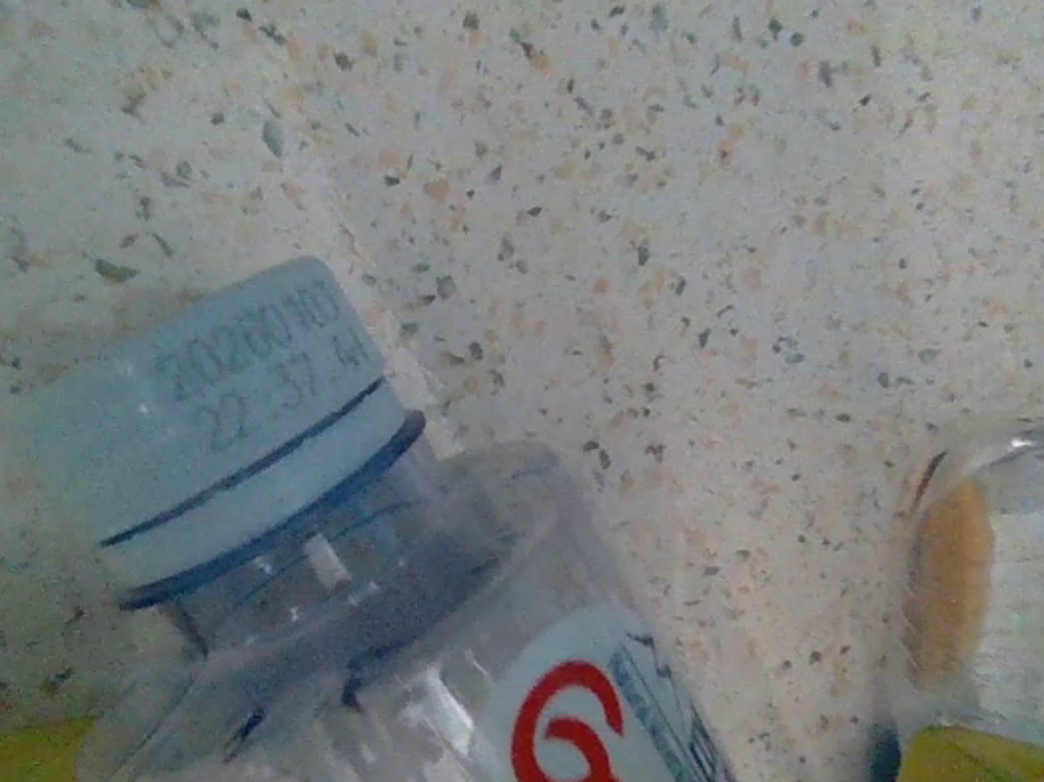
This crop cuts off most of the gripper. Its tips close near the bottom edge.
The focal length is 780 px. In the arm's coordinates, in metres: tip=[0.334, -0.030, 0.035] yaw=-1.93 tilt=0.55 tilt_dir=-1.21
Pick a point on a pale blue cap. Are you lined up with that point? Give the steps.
Pale blue cap: at (214, 429)
Where the gripper would land: (513, 762)
Offset right in the image: about -0.033 m
Offset up in the image: about 0.042 m
Image right, in the arm's axes = (cos(yaw), sin(yaw)) = (cos(-1.93), sin(-1.93)) = (-0.352, -0.936)
Image up, in the arm's axes = (-sin(yaw), cos(yaw)) = (0.936, -0.352)
Move = offset right * image right + offset up * image up = -0.033 * (-0.352, -0.936) + 0.042 * (0.936, -0.352) = (0.051, 0.016) m
Target = tip + move = (0.334, -0.030) + (0.051, 0.016) = (0.385, -0.014) m
Length of the move = sqrt(0.051^2 + 0.016^2) = 0.053 m
Lined up (within 0.02 m)? 0.053 >= 0.02, so no
